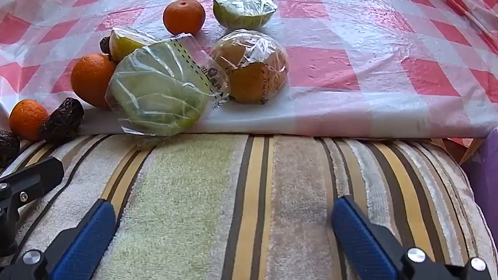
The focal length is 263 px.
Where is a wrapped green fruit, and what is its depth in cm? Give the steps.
Location: (157, 93)
Edge pixels: (118, 110), (205, 68)
Size in the image = √((205 - 118)² + (110 - 68)²) = 97 px
True size ≈ 5.9 cm
Distance from the camera = focal length · true size / size in the image = 263 · 5.9 / 97 = 16.0 cm
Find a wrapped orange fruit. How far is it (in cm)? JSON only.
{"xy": [250, 66], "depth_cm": 16.8}
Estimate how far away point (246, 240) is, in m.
0.095
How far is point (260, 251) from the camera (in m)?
0.091
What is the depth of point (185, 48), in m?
0.163
